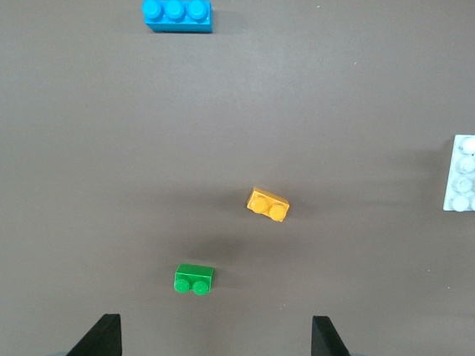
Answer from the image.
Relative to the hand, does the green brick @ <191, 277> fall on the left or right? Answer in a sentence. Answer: For alignment with the green brick @ <191, 277>, the direction of travel is left.
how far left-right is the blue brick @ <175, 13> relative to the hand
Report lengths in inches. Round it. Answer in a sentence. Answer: The lateral move that lines the hand up with the blue brick @ <175, 13> is 3 inches to the left.
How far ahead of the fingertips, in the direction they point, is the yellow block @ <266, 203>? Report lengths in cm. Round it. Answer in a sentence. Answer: In the gripper's forward direction, the gap from the tips to the yellow block @ <266, 203> measures 35 centimetres.
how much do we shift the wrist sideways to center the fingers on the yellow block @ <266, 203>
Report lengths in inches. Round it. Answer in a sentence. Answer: To line the gripper up with the yellow block @ <266, 203>, it needs to move 2 inches to the right.
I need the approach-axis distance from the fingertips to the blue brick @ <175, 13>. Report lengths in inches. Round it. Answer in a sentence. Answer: The fingertips would draw even with the blue brick @ <175, 13> after a forward move of 12 inches.
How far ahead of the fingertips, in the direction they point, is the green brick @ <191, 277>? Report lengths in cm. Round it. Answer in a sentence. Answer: The along-axis distance from the fingertips to the green brick @ <191, 277> works out to 38 centimetres.
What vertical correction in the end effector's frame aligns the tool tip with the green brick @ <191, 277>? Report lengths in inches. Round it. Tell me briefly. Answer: The gripper should go 4 inches down.
